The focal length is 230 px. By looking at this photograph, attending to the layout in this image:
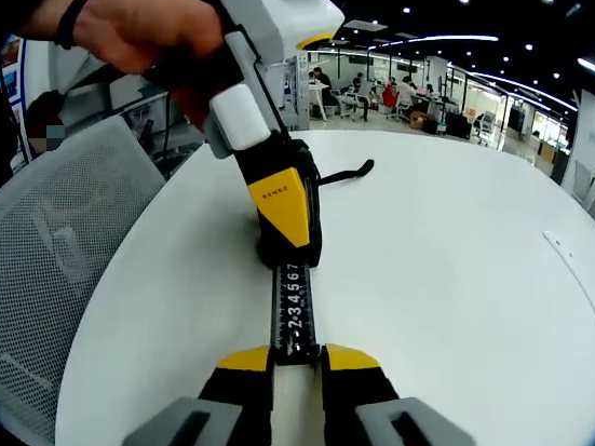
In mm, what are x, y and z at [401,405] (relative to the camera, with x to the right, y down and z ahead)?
(32, 55, 47)

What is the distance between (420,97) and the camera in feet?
12.681

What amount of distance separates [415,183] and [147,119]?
1.346m

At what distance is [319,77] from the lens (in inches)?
164.03

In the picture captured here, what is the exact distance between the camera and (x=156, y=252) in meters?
0.199

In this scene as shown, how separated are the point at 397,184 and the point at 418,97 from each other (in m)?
5.147

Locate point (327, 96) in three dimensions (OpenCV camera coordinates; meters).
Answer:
(0.616, -2.653, 4.225)

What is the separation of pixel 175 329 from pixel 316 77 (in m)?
5.162

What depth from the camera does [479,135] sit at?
3.657m

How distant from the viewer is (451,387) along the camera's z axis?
3.42 inches

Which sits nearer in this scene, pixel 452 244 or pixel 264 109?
pixel 264 109

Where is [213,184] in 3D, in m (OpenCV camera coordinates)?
(-0.123, -0.058, 0.314)

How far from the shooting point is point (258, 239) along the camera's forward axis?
8.23 inches

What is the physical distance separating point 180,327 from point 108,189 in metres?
0.244

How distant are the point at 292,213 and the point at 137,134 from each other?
4.484 ft

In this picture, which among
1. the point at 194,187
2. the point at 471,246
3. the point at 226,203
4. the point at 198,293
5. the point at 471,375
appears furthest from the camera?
the point at 194,187

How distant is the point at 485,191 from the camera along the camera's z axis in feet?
0.944

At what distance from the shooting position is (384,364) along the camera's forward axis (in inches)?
4.30

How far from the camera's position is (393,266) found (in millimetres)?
174

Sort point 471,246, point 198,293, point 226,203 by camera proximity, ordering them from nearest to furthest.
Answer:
point 198,293 < point 471,246 < point 226,203

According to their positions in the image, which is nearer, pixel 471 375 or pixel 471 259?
pixel 471 375

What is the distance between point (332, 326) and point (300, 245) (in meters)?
0.056

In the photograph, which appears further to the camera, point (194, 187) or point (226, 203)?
point (194, 187)
